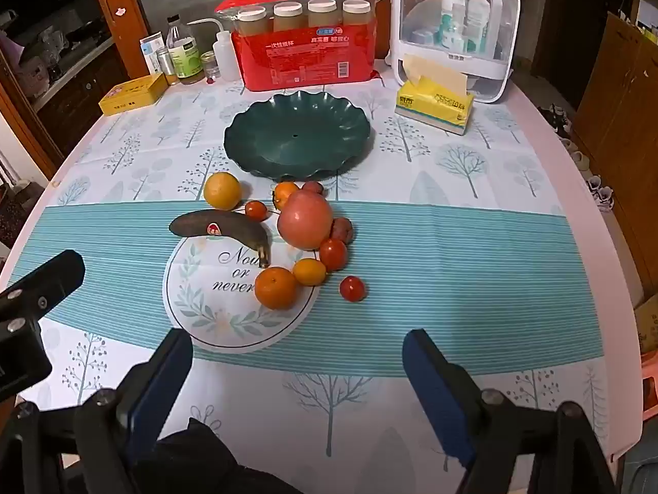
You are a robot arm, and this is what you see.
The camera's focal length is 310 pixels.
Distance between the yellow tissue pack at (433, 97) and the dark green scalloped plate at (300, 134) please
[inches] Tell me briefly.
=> About 9.8 inches apart.
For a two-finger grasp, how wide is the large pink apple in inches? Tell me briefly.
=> I'd put it at 2.3 inches.
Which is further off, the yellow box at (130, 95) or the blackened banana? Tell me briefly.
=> The yellow box, I'd say.
